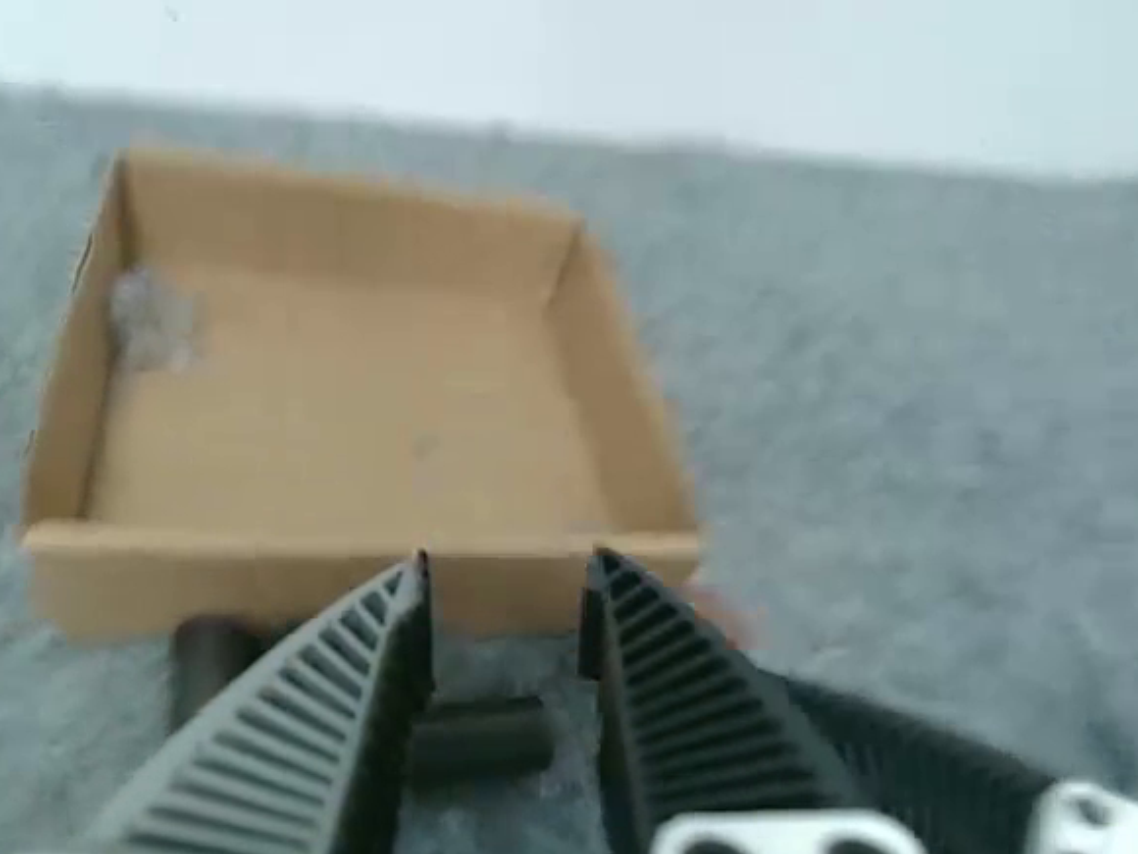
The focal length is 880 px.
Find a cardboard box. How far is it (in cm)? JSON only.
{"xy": [416, 377], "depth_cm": 28.1}
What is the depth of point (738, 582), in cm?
25.3
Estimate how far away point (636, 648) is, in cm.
10.5
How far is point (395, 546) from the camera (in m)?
0.19
